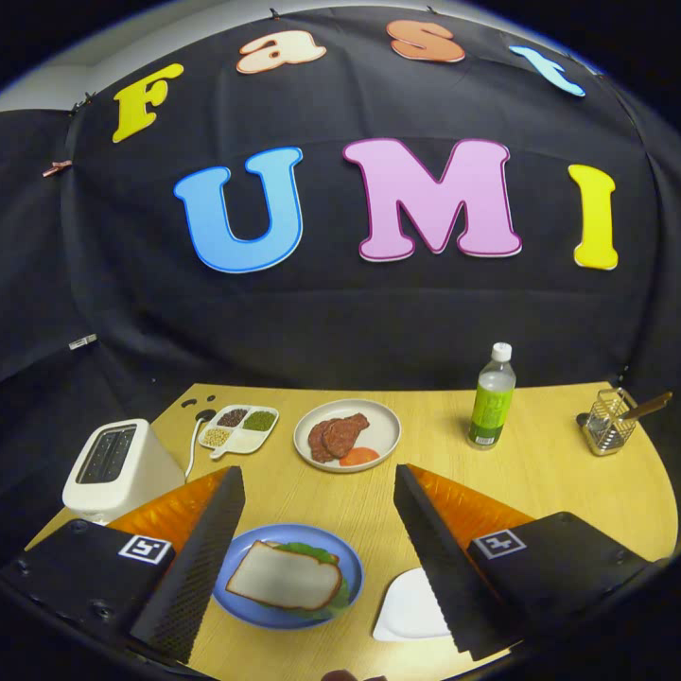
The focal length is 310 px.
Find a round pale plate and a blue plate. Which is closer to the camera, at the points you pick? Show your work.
Round pale plate: pixel (377, 438), depth ≈ 54.7 cm
Blue plate: pixel (306, 535), depth ≈ 35.2 cm
Depths: 35.2 < 54.7
Closer: blue plate
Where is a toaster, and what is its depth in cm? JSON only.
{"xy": [126, 471], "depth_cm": 32.3}
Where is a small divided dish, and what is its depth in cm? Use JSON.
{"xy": [231, 433], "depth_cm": 61.5}
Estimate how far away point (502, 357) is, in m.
0.389
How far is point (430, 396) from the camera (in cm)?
64.0
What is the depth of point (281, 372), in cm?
82.2
